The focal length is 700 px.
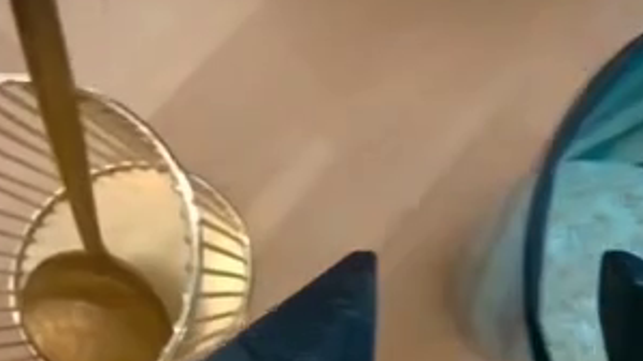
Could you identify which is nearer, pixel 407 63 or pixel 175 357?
pixel 175 357

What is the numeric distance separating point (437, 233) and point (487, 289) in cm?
2.7

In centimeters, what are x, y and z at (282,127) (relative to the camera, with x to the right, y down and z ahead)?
(-1.3, -1.9, 25.9)

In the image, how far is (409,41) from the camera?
0.865 ft

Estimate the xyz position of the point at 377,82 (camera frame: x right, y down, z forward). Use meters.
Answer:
(0.022, -0.037, 0.261)

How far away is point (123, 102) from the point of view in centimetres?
26.0

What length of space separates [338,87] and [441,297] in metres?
0.086

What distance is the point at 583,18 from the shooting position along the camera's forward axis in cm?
26.5

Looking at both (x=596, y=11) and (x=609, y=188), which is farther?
(x=596, y=11)

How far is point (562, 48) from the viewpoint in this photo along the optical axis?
263 mm

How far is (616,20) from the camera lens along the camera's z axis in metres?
0.264

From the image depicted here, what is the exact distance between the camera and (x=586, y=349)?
0.554 feet

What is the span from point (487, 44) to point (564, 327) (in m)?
0.131

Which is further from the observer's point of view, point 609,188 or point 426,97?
point 426,97

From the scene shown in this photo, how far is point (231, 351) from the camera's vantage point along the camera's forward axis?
74mm

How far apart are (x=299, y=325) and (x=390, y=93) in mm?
190

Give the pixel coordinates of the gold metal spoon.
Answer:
(50, 106)

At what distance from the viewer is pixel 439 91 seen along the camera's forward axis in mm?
260
